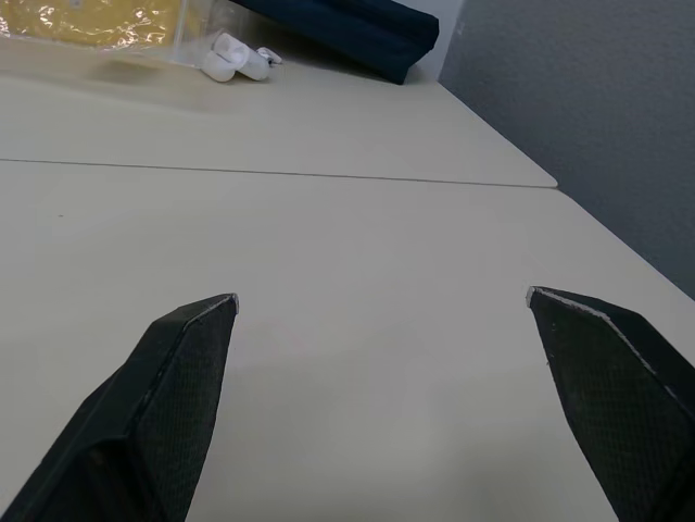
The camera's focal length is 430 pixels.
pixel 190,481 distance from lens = 7 cm
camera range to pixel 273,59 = 42 cm
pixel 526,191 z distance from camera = 36 cm
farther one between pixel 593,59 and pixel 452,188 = Pixel 593,59
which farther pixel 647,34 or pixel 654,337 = Pixel 647,34
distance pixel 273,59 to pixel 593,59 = 41 cm
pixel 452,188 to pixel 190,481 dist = 29 cm
